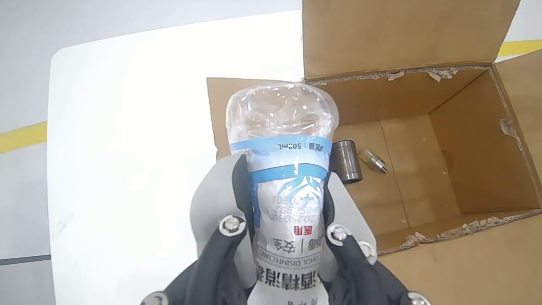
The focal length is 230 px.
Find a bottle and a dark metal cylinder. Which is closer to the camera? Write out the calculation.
Bottle: pixel (282, 125), depth ≈ 11.5 cm
Dark metal cylinder: pixel (343, 160), depth ≈ 39.8 cm
Depths: 11.5 < 39.8
Closer: bottle
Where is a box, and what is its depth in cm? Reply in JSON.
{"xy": [481, 145], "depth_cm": 38.0}
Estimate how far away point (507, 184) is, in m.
0.346
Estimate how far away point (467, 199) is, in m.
0.428
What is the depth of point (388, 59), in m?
0.306
